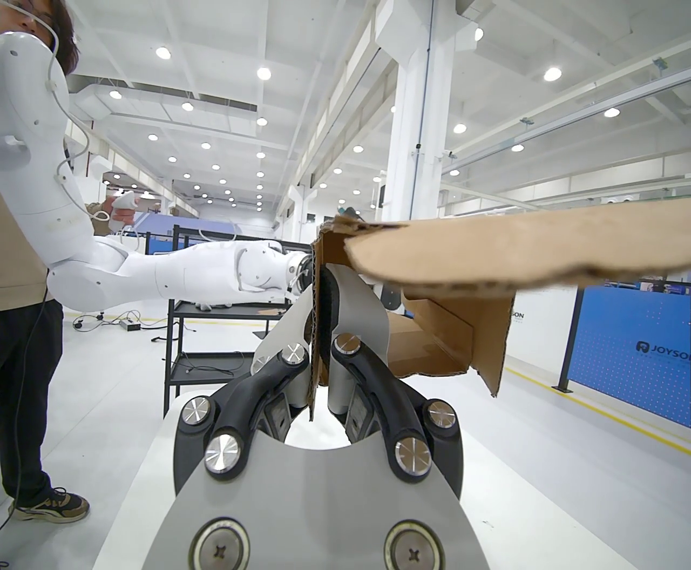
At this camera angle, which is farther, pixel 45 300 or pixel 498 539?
pixel 45 300

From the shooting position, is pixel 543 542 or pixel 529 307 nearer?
pixel 543 542

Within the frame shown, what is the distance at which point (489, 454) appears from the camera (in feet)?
1.48

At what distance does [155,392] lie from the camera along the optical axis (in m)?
1.70

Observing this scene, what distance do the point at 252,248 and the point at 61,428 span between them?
162.1 centimetres

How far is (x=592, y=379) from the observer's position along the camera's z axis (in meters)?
2.10

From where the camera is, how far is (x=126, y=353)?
219.5cm

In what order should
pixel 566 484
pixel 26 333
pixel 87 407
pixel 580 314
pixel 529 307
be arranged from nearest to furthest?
pixel 26 333
pixel 566 484
pixel 87 407
pixel 580 314
pixel 529 307

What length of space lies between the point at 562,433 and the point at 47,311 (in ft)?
9.10

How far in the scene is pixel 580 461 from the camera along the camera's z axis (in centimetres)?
137.5

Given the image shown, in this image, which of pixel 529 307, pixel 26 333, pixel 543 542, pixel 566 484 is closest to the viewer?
pixel 543 542

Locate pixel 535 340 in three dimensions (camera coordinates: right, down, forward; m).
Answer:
(2.345, 0.613, 2.656)

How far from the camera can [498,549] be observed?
284 millimetres

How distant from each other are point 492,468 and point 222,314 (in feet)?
3.76

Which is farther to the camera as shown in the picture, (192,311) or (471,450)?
(192,311)

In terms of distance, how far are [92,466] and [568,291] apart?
374.8cm

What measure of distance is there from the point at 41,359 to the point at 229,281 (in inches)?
24.26

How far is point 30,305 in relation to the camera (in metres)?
0.61

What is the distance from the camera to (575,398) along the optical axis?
7.066 feet

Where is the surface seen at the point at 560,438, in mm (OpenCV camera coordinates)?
(1635, 1041, 1594)

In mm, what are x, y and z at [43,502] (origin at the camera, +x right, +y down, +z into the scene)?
(-924, 732, 804)

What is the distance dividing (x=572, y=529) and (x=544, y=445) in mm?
1785

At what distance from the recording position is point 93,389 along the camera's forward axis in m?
1.64
